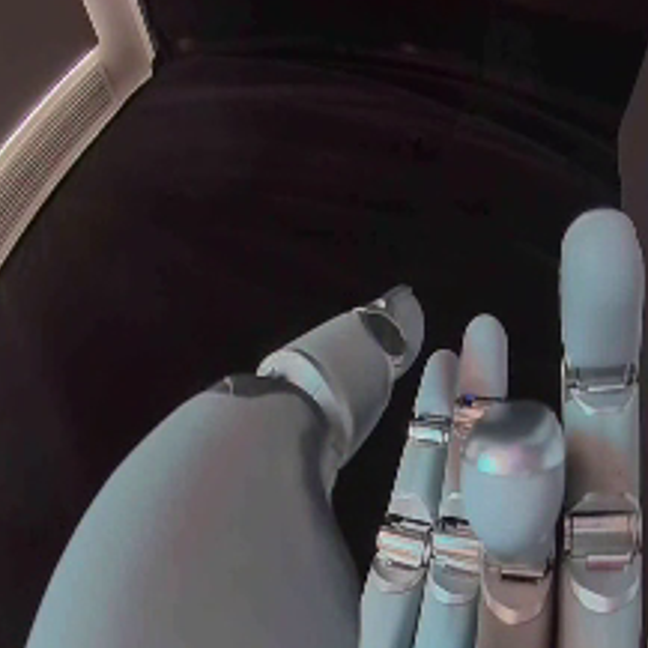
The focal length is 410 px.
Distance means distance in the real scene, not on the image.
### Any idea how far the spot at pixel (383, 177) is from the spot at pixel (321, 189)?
14.3 centimeters.

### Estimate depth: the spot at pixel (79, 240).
110.9 centimeters.

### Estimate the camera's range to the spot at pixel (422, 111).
101.4 centimeters.

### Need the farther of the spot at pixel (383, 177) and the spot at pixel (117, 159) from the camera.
The spot at pixel (117, 159).

